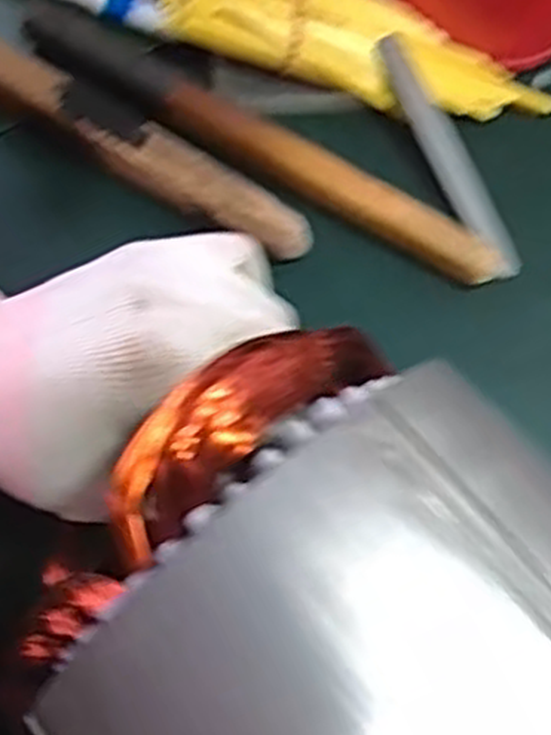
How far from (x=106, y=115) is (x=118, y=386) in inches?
8.41

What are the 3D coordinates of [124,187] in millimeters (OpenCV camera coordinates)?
(-75, -89, 474)

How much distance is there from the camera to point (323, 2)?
48.4cm

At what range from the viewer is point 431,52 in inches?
19.17

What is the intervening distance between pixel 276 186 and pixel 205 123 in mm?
47

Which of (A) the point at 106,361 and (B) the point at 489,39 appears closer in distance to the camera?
(A) the point at 106,361

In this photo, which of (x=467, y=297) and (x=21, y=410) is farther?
(x=467, y=297)

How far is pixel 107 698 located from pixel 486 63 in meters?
0.387

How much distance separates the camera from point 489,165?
493mm

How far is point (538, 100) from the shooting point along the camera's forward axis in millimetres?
500

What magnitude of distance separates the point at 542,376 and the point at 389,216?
0.332 ft

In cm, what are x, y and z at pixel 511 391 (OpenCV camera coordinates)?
(10.7, 1.1, 44.9)

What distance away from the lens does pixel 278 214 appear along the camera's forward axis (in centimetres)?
44.6

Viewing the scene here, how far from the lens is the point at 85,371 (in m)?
0.282

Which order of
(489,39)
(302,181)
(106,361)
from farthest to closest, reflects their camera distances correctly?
1. (489,39)
2. (302,181)
3. (106,361)

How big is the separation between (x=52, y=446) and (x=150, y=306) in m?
0.054

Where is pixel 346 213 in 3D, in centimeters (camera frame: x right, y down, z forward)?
(3.3, -7.2, 45.6)

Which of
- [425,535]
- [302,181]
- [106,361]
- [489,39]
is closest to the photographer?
[425,535]

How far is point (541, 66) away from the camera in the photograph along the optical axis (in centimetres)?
51.2

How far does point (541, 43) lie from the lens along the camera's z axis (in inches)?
19.67

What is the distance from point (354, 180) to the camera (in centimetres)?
45.5

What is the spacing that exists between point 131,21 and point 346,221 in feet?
0.509
